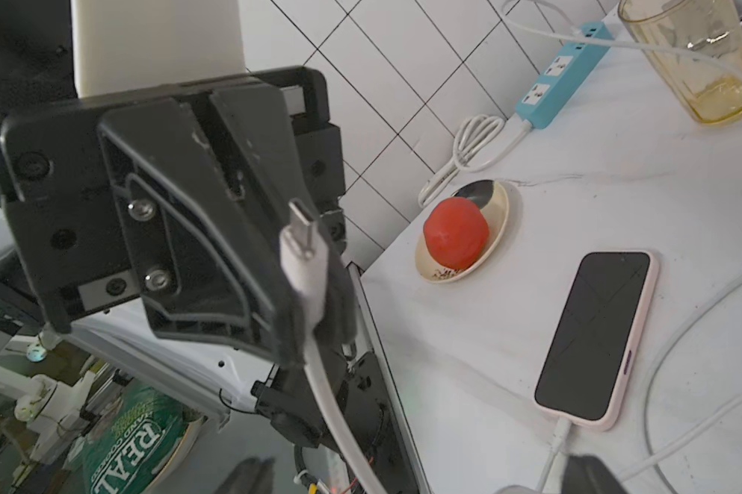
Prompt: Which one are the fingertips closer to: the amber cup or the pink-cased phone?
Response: the pink-cased phone

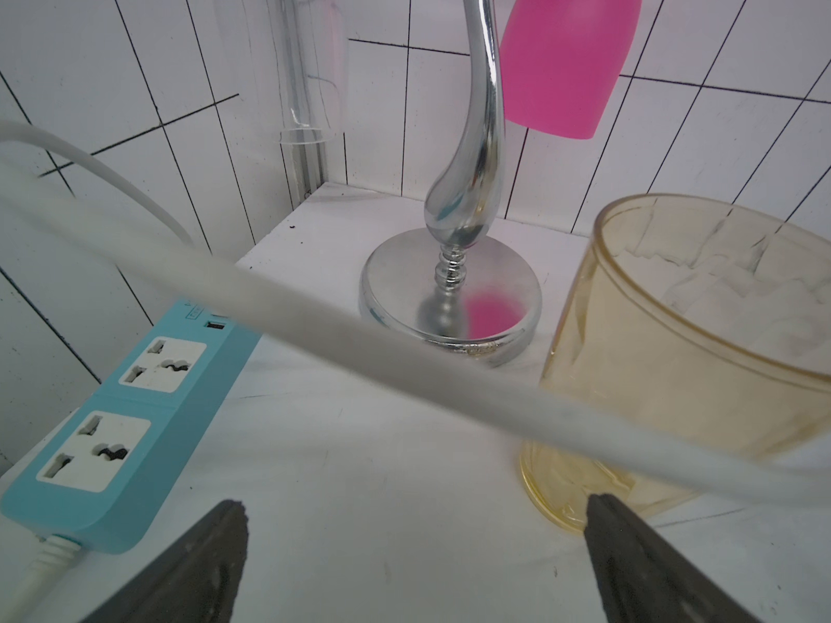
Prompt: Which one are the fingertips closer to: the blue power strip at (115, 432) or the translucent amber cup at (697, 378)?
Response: the translucent amber cup

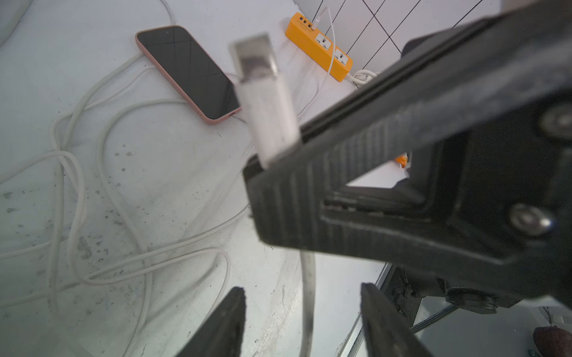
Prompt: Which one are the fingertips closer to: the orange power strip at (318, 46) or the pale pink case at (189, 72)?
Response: the pale pink case

